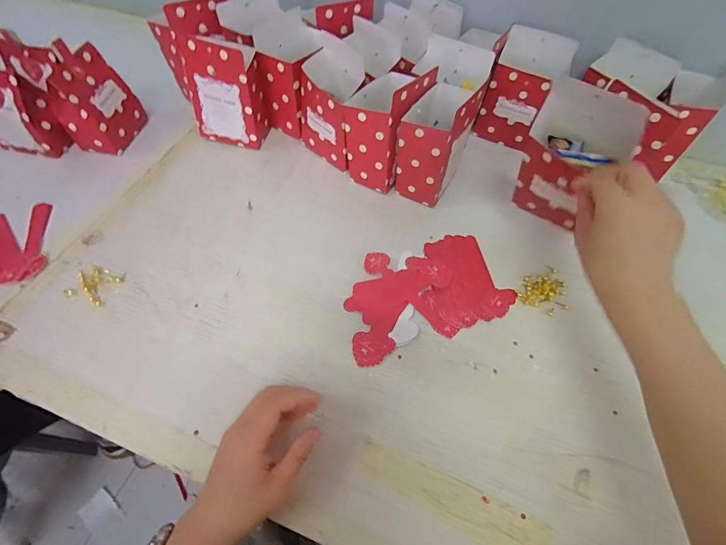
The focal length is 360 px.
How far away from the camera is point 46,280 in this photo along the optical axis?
433mm

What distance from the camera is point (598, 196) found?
305 millimetres

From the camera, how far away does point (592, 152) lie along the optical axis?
39.0 cm

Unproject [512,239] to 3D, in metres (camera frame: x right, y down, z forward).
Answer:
(0.207, -0.046, 0.501)

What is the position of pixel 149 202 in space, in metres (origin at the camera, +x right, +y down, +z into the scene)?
(-0.298, -0.097, 0.504)

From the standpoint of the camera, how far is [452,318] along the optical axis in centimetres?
42.6

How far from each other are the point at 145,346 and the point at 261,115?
37.0 cm

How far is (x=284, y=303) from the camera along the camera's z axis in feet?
1.421

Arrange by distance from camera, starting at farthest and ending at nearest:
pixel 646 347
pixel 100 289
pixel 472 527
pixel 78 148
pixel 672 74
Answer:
pixel 78 148
pixel 672 74
pixel 100 289
pixel 472 527
pixel 646 347

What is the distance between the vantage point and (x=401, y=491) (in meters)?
0.329

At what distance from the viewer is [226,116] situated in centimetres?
52.9

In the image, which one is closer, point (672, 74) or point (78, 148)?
point (672, 74)

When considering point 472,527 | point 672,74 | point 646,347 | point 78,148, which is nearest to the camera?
point 646,347

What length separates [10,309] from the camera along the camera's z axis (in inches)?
16.20

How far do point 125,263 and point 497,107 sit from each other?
56.8cm

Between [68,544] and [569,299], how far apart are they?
1.208m

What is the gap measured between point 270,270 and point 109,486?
886mm

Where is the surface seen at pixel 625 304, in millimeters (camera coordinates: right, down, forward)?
(210, 26, 289)

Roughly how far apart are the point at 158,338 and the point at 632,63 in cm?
73.3

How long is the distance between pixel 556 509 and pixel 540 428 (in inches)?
2.75

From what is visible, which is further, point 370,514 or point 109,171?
point 109,171

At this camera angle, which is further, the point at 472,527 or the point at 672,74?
the point at 672,74

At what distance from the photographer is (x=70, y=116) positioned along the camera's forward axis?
19.65 inches
